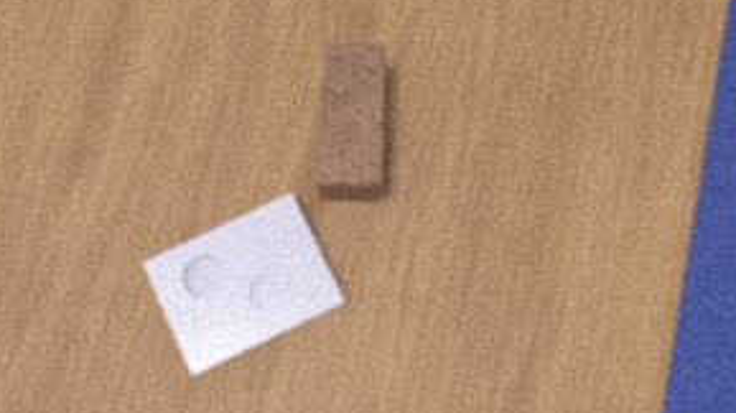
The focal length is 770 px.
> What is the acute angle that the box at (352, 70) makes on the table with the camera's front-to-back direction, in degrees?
3
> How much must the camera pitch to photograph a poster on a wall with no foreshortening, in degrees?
76
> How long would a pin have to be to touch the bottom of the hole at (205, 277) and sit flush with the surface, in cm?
0.5
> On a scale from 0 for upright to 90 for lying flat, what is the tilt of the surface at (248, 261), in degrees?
89
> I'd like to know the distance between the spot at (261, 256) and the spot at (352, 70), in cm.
8.5
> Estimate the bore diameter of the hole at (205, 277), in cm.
1.9
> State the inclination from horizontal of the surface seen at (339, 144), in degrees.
0
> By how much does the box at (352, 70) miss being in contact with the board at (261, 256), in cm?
1.0
